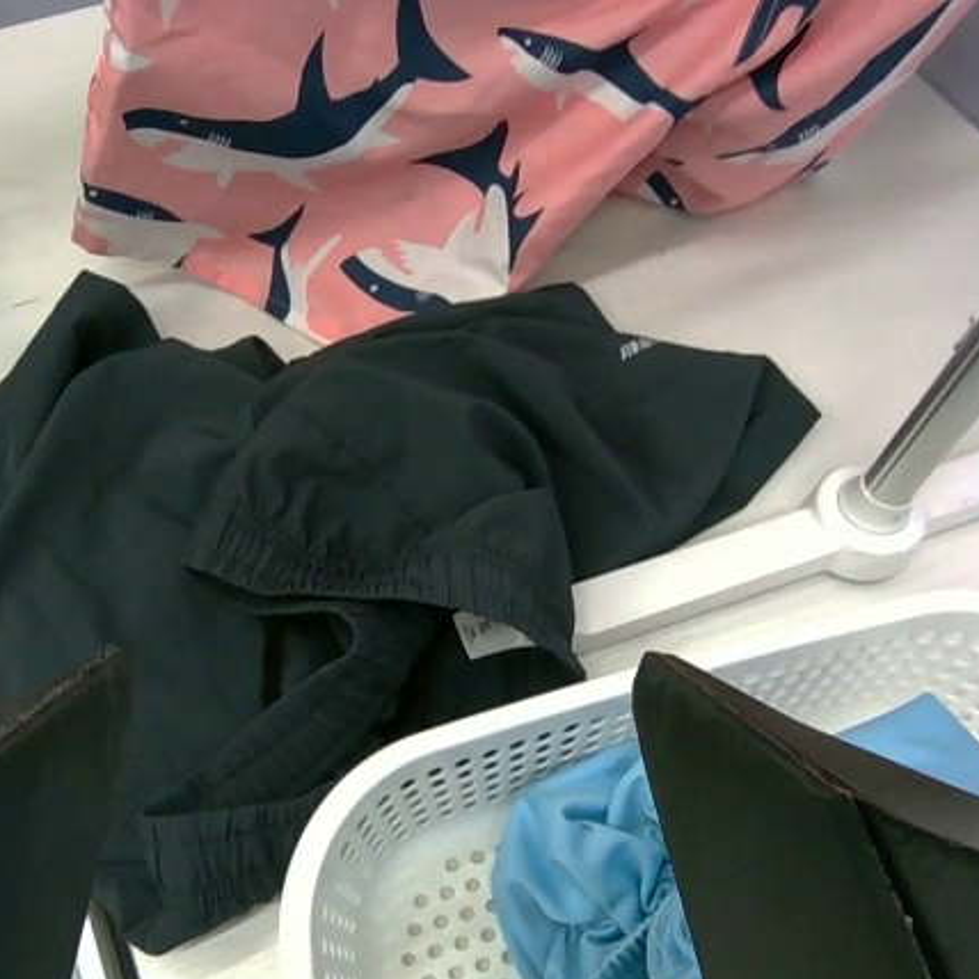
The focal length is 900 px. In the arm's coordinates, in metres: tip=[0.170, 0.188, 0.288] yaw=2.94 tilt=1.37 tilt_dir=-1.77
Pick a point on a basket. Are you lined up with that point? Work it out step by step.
Basket: pixel (394, 954)
Spot straight below the gripper: (379, 905)
Error right in the picture: about 0.006 m
Error up in the picture: about -0.019 m
Picture right, in the arm's axes = (cos(yaw), sin(yaw)) = (cos(2.94), sin(2.94)) = (-0.980, 0.200)
Picture up, in the arm's axes = (-sin(yaw), cos(yaw)) = (-0.200, -0.980)
Move = error right * picture right + error up * picture up = 0.006 * (-0.980, 0.200) + (-0.019) * (-0.200, -0.980) = (-0.002, 0.020) m
New position = tip + move = (0.170, 0.188) + (-0.002, 0.020) = (0.168, 0.208) m
Distance to move = sqrt((-0.002)^2 + 0.020^2) = 0.02010 m
Lined up (within 0.02 m)? 0.02010 >= 0.02, so no
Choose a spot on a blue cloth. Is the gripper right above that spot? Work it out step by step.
Blue cloth: pixel (589, 902)
Spot straight below the gripper: (379, 905)
Error right in the picture: about 0.083 m
Error up in the picture: about -0.003 m
Picture right, in the arm's axes = (cos(yaw), sin(yaw)) = (cos(2.94), sin(2.94)) = (-0.980, 0.200)
Picture up, in the arm's axes = (-sin(yaw), cos(yaw)) = (-0.200, -0.980)
Move = error right * picture right + error up * picture up = 0.083 * (-0.980, 0.200) + (-0.003) * (-0.200, -0.980) = (-0.081, 0.020) m
New position = tip + move = (0.170, 0.188) + (-0.081, 0.020) = (0.089, 0.208) m
Distance to move = sqrt((-0.081)^2 + 0.020^2) = 0.083 m
Lined up (within 0.02 m)? 0.083 >= 0.02, so no
